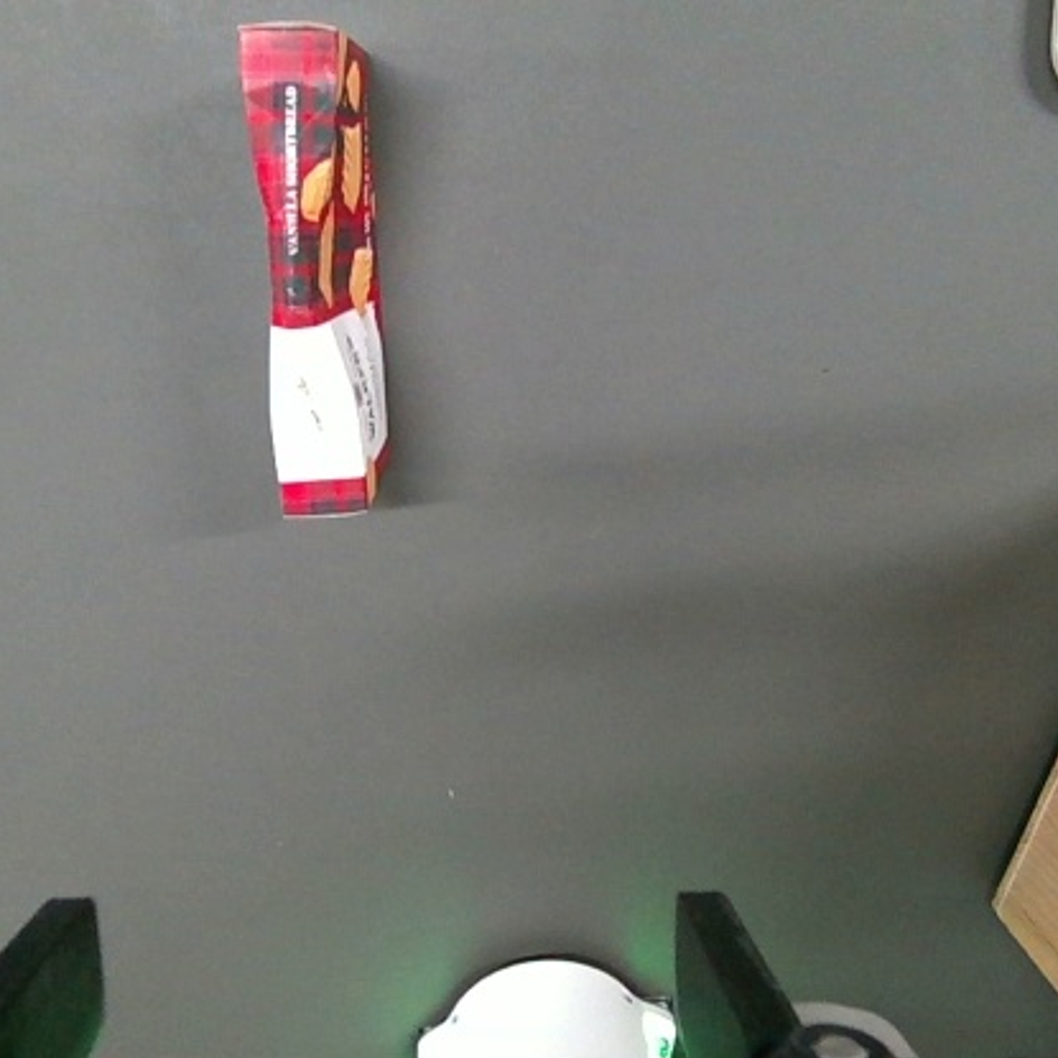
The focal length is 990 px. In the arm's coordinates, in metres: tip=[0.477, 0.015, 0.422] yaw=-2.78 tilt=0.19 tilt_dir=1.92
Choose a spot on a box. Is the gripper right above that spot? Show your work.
Box: at (317, 266)
Where the gripper would land: (428, 417)
Error right in the image: about -0.044 m
Error up in the image: about 0.087 m
Image right, in the arm's axes = (cos(yaw), sin(yaw)) = (cos(-2.78), sin(-2.78)) = (-0.935, -0.354)
Image up, in the arm's axes = (-sin(yaw), cos(yaw)) = (0.354, -0.935)
Move = error right * image right + error up * image up = -0.044 * (-0.935, -0.354) + 0.087 * (0.354, -0.935) = (0.072, -0.066) m
Target = tip + move = (0.477, 0.015) + (0.072, -0.066) = (0.549, -0.051) m
Distance to move = sqrt(0.072^2 + (-0.066)^2) = 0.098 m
Lined up (within 0.02 m)? 0.098 >= 0.02, so no
